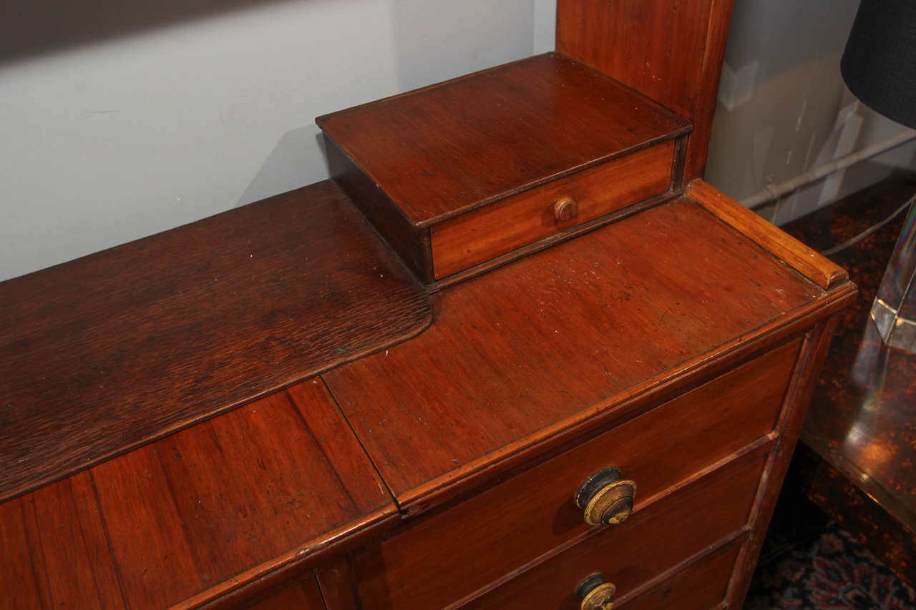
Prompt: What distance separates the turned wood knob at <605, 498> from the camera?
[A] 84.5 centimeters [B] 59.3 centimeters [C] 120.4 centimeters
Response: A

Prompt: farther from camera: point <115, 377> than point <50, 202>?
[A] No [B] Yes
Response: A

Prompt: Give the 3D distance separating the small wooden drawer box at <504, 163> and the turned wood knob at <605, 498>.
[A] 18.9 centimeters [B] 30.0 centimeters [C] 75.3 centimeters [D] 47.5 centimeters
Response: B

Prompt: Depth reading at the small wooden drawer box at <504, 163>?
[A] 134.9 centimeters [B] 40.2 centimeters [C] 60.1 centimeters [D] 90.1 centimeters
Response: D

Prompt: From the camera, how far is the drawer at <555, 486>?
[A] 43.3 centimeters [B] 22.8 centimeters [C] 82.3 centimeters
Response: C

